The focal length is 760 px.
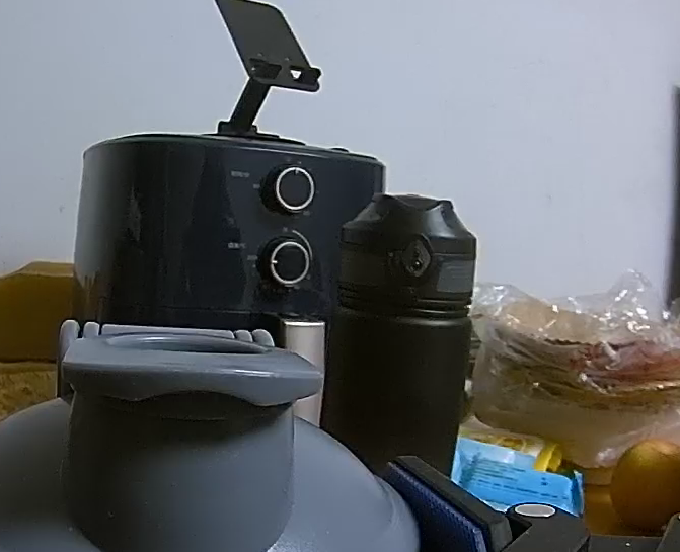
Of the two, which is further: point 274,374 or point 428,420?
point 428,420

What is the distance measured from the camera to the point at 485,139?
1.24m

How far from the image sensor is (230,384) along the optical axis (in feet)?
0.29

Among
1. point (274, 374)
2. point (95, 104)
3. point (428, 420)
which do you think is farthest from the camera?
point (95, 104)

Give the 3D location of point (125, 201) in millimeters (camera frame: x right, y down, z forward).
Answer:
(-167, -60, 575)

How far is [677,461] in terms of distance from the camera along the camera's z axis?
57.8cm

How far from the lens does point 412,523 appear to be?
0.387ft

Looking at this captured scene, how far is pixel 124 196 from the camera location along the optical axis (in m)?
0.58

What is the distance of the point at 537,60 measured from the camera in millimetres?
1286

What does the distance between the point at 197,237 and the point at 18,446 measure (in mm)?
467

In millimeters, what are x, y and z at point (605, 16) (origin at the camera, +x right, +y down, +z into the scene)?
(545, -498, 1368)

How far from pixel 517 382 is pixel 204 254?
327mm

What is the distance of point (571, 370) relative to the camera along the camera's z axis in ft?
2.10

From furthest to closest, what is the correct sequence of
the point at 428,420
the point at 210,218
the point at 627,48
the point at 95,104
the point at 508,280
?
the point at 627,48
the point at 508,280
the point at 95,104
the point at 210,218
the point at 428,420

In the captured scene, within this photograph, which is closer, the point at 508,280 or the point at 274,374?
the point at 274,374

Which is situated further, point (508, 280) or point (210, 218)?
point (508, 280)

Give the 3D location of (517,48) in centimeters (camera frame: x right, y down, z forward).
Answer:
(32.4, -39.1, 126.0)

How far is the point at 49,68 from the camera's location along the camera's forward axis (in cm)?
89.9

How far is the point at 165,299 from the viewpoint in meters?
0.57

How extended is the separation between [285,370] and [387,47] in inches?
43.60

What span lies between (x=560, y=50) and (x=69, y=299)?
3.180ft
